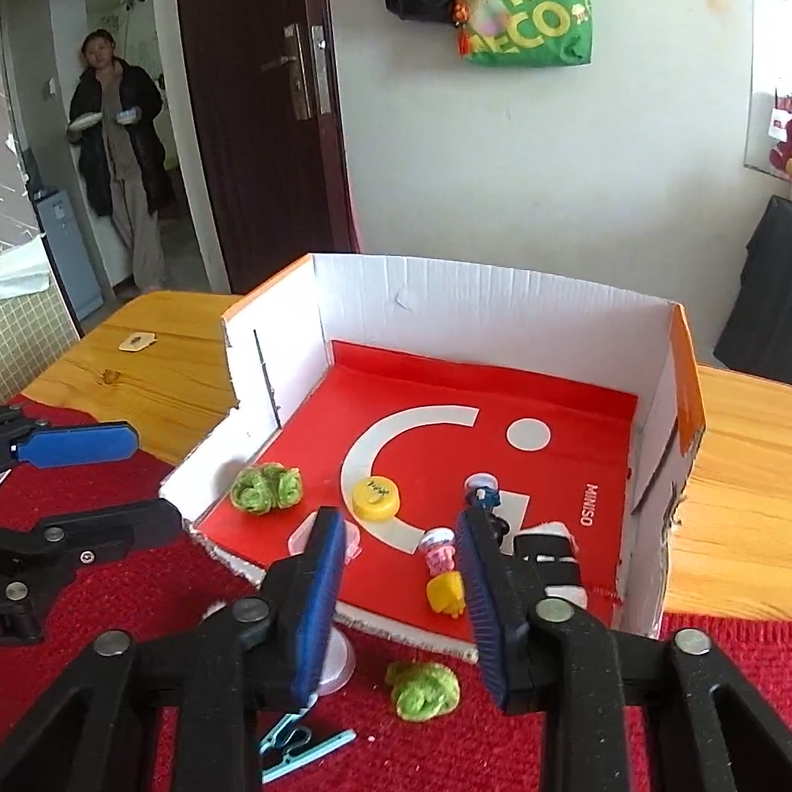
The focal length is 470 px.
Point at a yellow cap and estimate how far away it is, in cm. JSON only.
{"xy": [373, 498], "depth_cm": 28.2}
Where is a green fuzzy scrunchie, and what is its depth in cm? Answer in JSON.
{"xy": [423, 692], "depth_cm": 17.6}
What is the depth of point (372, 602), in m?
0.238
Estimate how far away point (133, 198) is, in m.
2.014
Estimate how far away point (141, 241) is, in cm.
215.6
